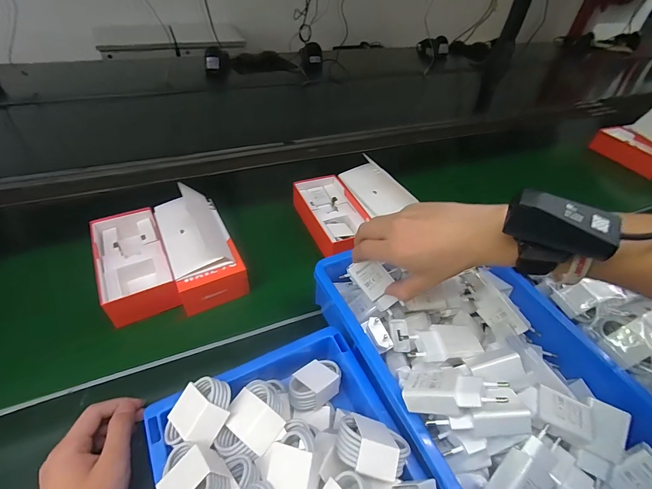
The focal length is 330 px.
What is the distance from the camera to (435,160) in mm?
1865

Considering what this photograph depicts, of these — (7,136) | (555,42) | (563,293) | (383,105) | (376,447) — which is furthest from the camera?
(555,42)

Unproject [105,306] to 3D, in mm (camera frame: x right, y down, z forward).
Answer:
(-277, 77, 417)

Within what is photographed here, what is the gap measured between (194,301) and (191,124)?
100.6 cm

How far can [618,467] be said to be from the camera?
11.91 inches

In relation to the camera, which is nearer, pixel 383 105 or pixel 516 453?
pixel 516 453

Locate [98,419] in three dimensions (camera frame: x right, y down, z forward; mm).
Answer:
(-218, 167, 318)

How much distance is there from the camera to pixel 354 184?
0.62 metres

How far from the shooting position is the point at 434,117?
67.74 inches

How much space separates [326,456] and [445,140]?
178.2 cm

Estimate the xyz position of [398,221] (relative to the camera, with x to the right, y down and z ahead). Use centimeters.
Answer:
(6.9, -2.2, 31.6)

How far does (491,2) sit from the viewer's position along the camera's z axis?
1306 mm

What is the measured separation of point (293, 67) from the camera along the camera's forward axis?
1260mm

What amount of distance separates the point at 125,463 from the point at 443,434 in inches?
11.45

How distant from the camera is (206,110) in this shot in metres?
1.26

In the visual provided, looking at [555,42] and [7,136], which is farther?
[555,42]

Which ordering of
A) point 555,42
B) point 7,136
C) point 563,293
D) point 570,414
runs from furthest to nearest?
1. point 555,42
2. point 7,136
3. point 563,293
4. point 570,414

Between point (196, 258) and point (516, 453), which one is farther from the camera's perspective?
point (196, 258)

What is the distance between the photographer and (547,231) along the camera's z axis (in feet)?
0.79

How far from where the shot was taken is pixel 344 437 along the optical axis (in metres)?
0.28

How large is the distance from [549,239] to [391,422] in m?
0.22

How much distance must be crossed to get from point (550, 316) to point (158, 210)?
0.57 m

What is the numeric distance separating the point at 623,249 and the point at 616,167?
3.027 feet
